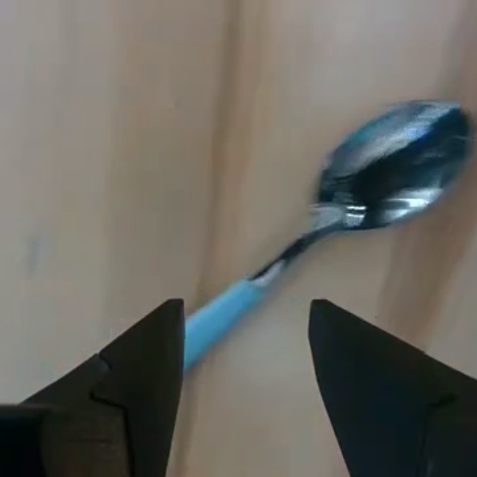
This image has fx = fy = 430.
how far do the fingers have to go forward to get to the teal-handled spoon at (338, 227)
That'd be 2.6 cm.
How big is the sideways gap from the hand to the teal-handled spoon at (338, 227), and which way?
Close to 2.9 cm to the right.
